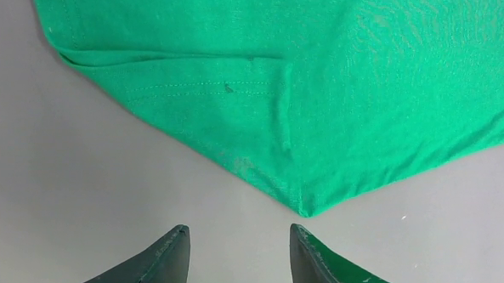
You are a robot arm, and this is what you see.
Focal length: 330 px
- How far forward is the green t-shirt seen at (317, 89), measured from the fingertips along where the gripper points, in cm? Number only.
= 11.5
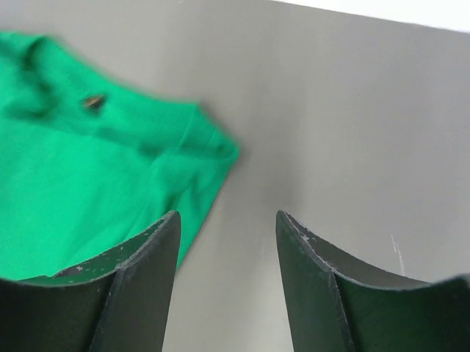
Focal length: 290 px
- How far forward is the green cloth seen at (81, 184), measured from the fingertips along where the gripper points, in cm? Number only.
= 5.5
